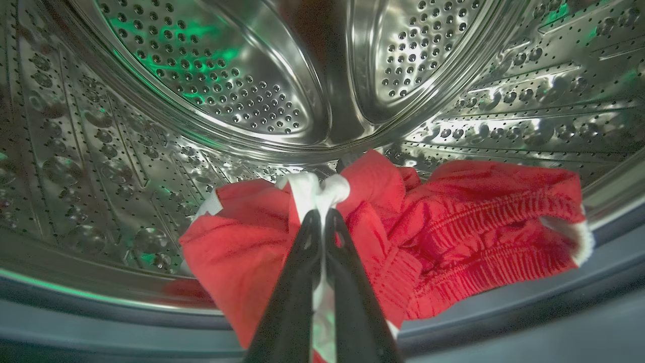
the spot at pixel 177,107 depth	29.5 centimetres
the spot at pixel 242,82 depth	30.1 centimetres
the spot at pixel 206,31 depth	26.2 centimetres
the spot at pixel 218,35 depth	26.7 centimetres
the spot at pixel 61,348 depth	10.4 centimetres
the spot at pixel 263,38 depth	27.3 centimetres
